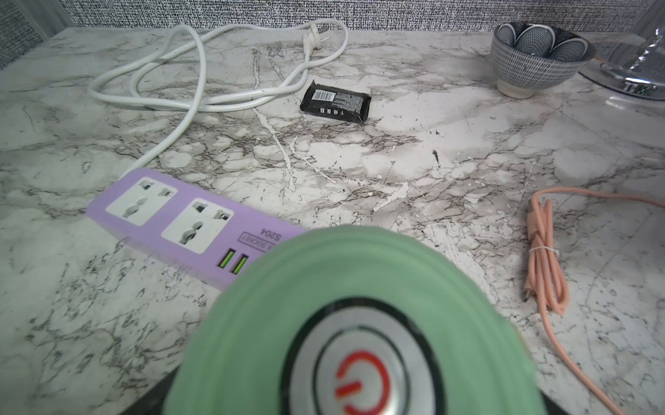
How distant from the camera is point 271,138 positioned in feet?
0.83

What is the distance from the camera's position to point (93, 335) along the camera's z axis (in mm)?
144

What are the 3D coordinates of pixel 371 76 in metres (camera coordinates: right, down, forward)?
(0.056, -0.176, 0.336)

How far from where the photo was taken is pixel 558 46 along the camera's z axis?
0.985ft

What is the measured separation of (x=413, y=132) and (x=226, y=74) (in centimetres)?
26.7

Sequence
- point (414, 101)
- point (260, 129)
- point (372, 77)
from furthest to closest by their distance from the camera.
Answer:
1. point (372, 77)
2. point (414, 101)
3. point (260, 129)

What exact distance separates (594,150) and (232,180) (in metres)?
0.38

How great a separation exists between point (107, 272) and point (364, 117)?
0.833ft

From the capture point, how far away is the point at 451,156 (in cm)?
24.0

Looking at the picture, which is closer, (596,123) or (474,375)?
(474,375)

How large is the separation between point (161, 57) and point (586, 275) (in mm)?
531

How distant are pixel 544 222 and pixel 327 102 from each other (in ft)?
0.74

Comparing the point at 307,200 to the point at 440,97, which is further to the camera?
the point at 440,97

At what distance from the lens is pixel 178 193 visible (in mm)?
168

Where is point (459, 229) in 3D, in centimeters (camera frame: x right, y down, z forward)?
(10.5, 1.7, 18.9)

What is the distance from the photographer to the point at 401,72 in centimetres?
34.5

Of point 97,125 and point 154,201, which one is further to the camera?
point 97,125

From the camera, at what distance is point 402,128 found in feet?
0.87

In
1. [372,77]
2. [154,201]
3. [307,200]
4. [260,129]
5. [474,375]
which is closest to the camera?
[474,375]

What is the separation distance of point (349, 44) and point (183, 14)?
320mm

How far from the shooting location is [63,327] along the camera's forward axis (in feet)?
0.48

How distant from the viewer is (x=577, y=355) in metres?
0.14

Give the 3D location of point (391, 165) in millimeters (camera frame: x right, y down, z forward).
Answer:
(59, -39, 231)
